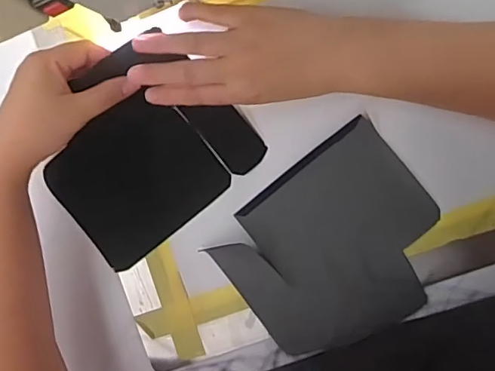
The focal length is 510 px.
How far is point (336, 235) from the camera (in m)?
0.41
